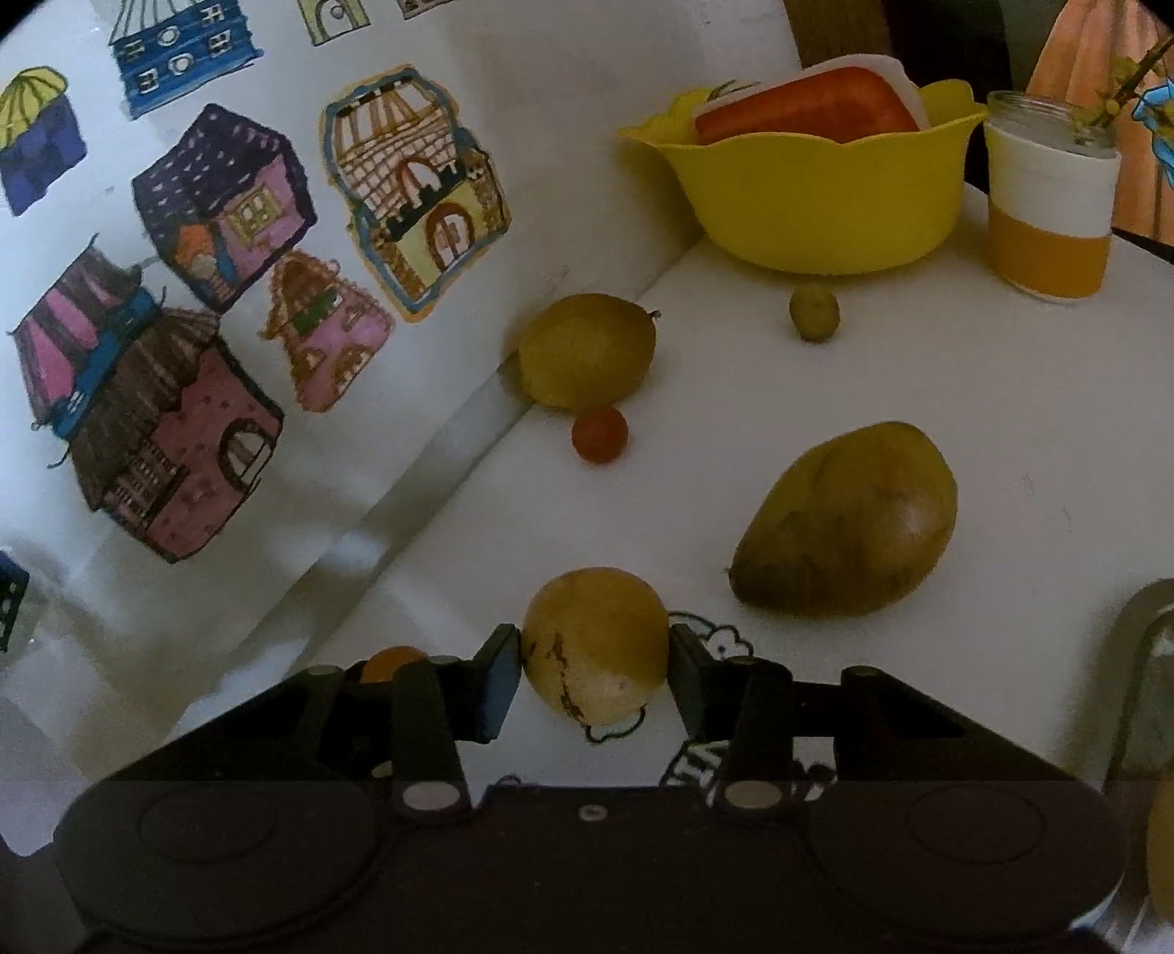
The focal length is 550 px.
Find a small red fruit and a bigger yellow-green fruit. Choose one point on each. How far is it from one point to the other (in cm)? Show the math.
Small red fruit: pixel (599, 434), depth: about 23.0 cm
Bigger yellow-green fruit: pixel (587, 351), depth: about 23.6 cm
Difference across the image: about 3.9 cm
Depth difference = 23.6 - 23.0 = 0.6 cm
Total distance = sqrt(difference across the image^2 + depth difference^2) = sqrt(3.9^2 + 0.6^2) = 3.9 cm
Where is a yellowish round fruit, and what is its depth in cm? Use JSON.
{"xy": [596, 643], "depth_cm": 12.6}
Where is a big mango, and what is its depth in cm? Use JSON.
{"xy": [843, 521], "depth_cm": 13.2}
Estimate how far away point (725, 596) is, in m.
0.179
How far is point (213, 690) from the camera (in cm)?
18.5
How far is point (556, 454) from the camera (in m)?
0.253
